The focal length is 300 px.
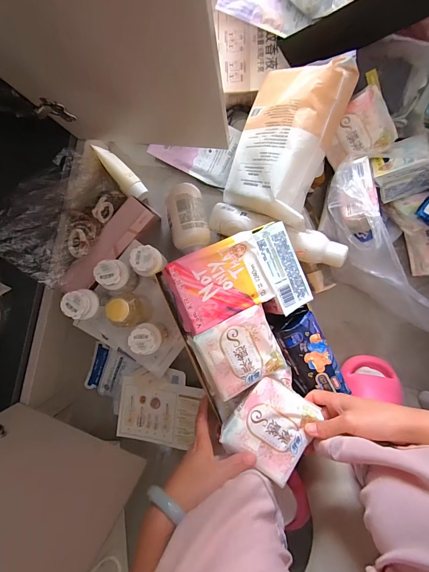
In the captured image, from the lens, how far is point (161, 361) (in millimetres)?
572

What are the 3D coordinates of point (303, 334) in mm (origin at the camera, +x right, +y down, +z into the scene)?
(126, 69, 426)

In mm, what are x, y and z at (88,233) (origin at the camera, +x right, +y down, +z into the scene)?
(-233, -97, 556)

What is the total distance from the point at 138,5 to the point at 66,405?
0.789 meters

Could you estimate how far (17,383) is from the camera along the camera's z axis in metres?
0.591

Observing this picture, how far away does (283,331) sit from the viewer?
16.91 inches

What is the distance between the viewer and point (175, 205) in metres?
0.557

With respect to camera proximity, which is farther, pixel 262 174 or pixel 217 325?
pixel 262 174

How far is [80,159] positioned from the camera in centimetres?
57.0

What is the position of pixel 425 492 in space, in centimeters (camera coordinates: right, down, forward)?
(13.4, 13.1, 19.0)

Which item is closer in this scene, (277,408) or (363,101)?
(277,408)

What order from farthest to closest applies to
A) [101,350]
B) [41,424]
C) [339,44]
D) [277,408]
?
1. [101,350]
2. [41,424]
3. [339,44]
4. [277,408]

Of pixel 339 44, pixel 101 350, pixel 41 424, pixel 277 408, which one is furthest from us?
pixel 101 350

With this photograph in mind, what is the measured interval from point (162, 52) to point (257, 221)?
0.344 meters

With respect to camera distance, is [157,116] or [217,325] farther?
[157,116]

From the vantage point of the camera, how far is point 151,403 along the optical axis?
0.622 meters

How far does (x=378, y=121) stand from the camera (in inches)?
18.74

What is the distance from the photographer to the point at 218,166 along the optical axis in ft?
2.005

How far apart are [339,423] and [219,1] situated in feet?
2.174

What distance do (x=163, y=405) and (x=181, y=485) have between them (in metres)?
0.267

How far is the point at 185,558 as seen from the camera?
21.7 centimetres

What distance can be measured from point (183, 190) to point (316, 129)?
10.08 inches

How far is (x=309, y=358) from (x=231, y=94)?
507 millimetres
